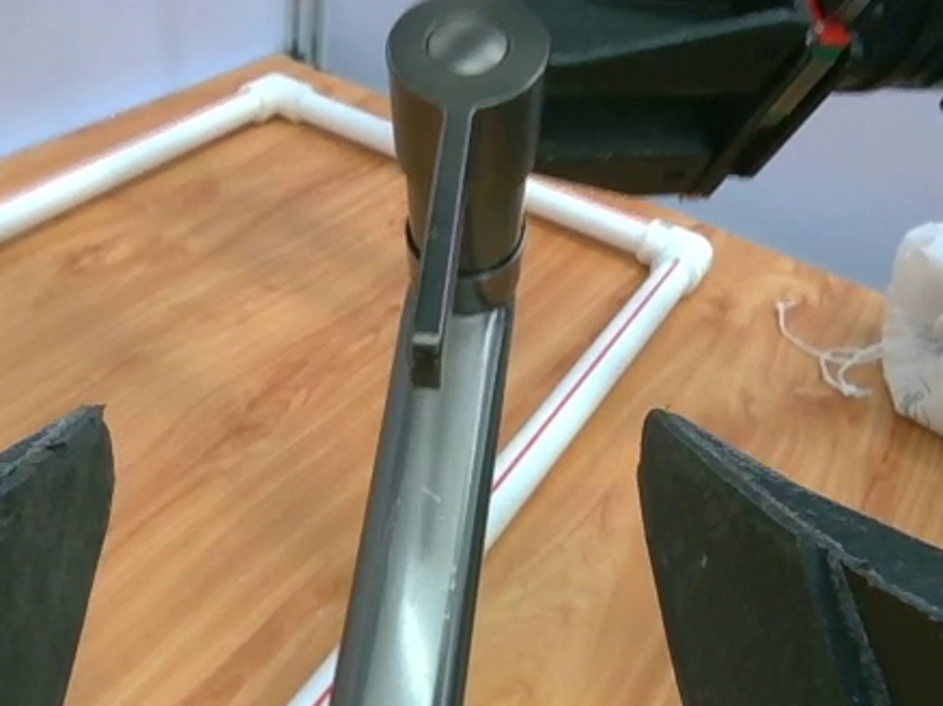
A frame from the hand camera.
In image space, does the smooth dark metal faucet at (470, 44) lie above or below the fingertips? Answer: Above.
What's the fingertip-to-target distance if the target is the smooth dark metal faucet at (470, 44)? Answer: 73 mm.
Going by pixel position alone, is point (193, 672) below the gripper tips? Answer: Yes.
